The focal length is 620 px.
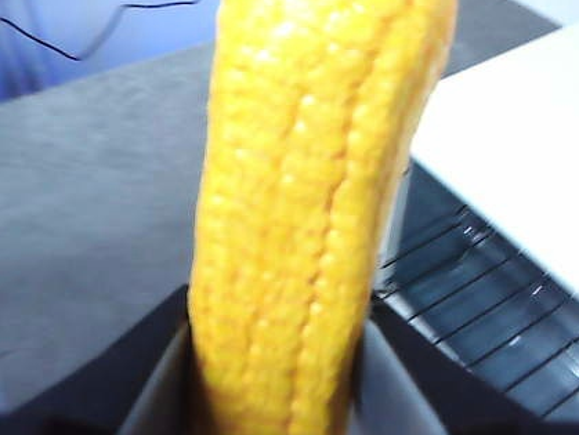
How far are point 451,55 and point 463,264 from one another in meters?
0.365

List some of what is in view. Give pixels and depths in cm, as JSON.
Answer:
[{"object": "corn", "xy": [314, 195], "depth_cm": 9.3}]

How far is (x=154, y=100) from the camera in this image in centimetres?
72.4

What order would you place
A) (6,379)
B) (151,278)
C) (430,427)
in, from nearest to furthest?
(430,427)
(6,379)
(151,278)

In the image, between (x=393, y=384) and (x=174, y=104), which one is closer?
(x=393, y=384)

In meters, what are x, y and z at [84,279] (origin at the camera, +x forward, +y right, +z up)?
(0.541, -0.177, -0.054)

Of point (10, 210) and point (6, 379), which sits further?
point (10, 210)

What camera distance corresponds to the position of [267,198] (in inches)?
3.69

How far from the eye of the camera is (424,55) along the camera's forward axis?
0.291 ft

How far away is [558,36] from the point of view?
440mm

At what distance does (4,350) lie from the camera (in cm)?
49.3

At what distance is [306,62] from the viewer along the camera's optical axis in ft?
0.282

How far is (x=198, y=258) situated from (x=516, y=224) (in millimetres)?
255

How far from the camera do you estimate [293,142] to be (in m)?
0.090

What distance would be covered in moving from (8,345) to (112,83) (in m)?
0.366

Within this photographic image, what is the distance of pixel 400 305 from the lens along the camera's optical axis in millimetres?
490

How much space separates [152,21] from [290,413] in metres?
1.510

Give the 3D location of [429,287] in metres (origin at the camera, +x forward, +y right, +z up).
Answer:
(0.507, 0.112, -0.056)
